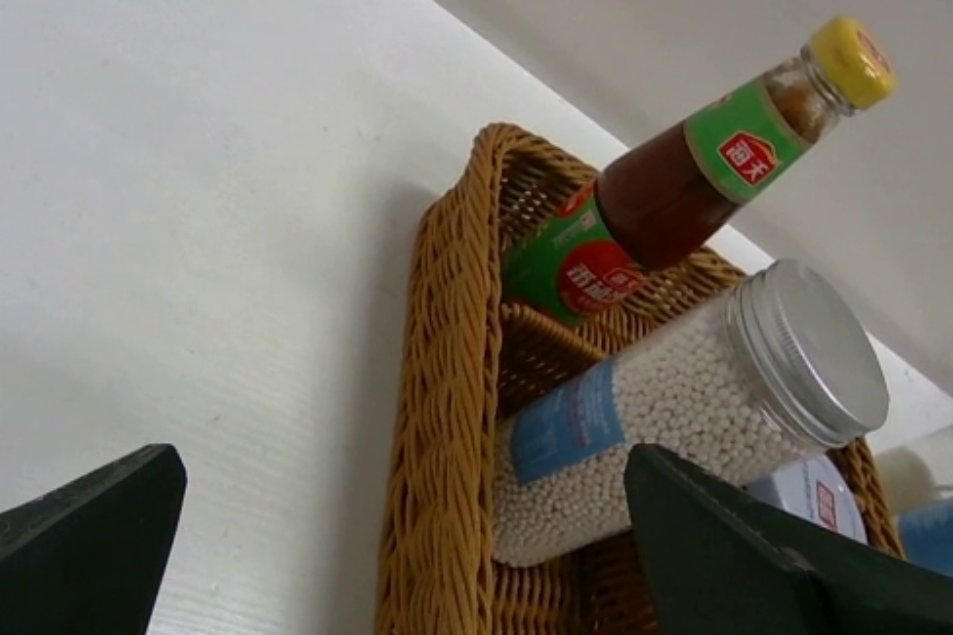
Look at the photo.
What is the forward (approach-axis) distance from the jaw tips to the tray at (440, 487)?
About 5.6 cm.
Along the line the hand is pointing, how far ahead of the fingertips does the cylinder at (674, 409) lie?
About 6.0 cm.
What is the forward (approach-axis) distance from the jaw tips to the sauce bottle at (674, 192)?
About 16.6 cm.
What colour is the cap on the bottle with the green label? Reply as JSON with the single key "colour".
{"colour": "yellow"}
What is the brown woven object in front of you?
It is a wicker basket with compartments.
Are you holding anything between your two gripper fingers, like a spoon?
No, there's no spoon there.
